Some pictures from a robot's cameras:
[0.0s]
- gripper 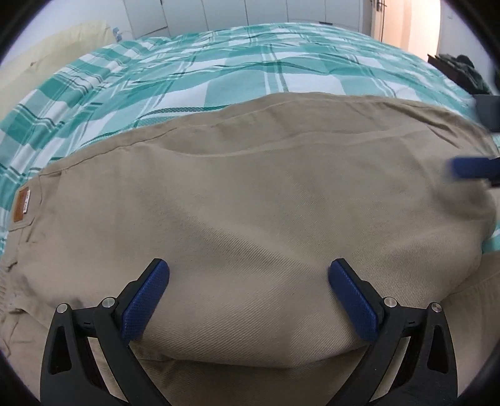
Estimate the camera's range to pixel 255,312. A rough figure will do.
83 mm
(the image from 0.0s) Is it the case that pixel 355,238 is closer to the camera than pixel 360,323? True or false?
false
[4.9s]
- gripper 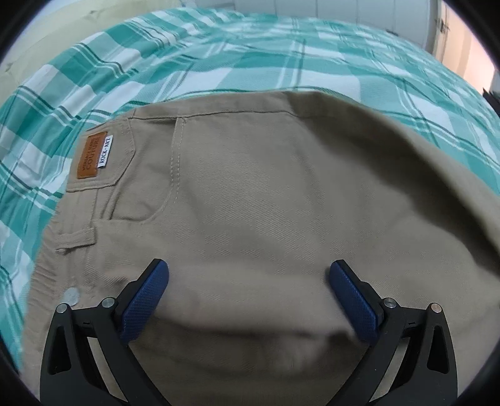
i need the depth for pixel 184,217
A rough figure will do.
122 mm
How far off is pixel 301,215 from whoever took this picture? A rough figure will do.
117 mm
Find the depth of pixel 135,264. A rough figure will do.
100 mm
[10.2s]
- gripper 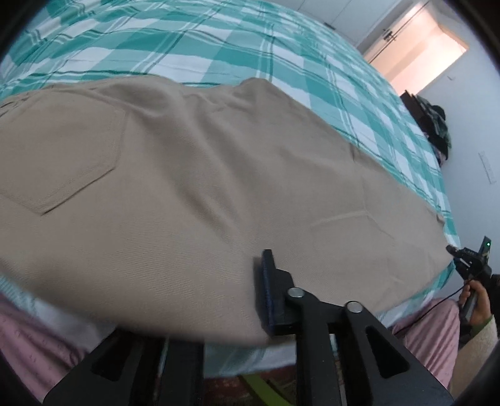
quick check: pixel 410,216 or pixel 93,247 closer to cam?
pixel 93,247
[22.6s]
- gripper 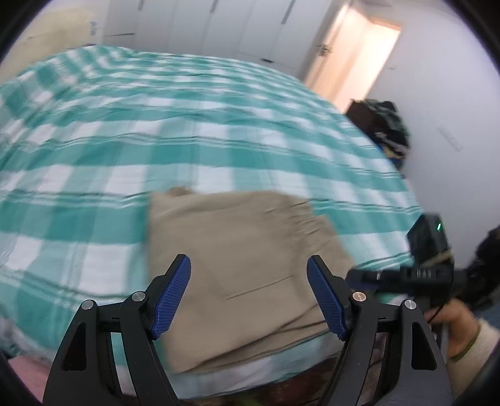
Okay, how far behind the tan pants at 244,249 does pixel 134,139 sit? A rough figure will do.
94 mm
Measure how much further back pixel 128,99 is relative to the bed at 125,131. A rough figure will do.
90 mm
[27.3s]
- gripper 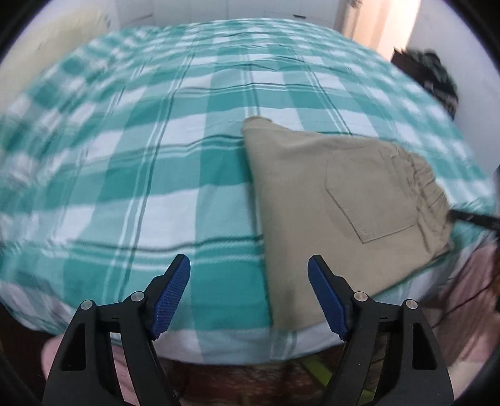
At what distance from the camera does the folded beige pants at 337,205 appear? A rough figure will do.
205 mm
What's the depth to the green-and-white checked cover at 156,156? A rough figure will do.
273 mm
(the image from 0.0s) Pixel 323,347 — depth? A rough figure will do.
69 mm
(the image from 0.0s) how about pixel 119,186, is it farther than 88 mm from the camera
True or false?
true
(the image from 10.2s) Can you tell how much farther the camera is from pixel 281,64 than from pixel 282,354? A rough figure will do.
176 mm
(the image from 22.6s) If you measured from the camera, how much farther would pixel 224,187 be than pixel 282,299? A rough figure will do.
136 mm
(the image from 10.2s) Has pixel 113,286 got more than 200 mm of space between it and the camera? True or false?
false
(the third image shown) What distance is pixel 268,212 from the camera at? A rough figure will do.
156 mm
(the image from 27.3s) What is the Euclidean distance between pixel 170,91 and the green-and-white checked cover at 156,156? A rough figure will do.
210 mm
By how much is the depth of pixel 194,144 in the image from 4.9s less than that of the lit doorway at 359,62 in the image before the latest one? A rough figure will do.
1936 mm
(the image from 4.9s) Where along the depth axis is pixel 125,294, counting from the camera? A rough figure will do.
67 mm
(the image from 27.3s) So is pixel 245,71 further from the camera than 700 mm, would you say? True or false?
false
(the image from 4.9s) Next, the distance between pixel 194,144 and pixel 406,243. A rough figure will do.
165 mm
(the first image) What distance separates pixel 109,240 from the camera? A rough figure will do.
121 mm
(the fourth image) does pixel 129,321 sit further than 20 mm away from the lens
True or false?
true
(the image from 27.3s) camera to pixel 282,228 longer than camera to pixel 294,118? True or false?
false
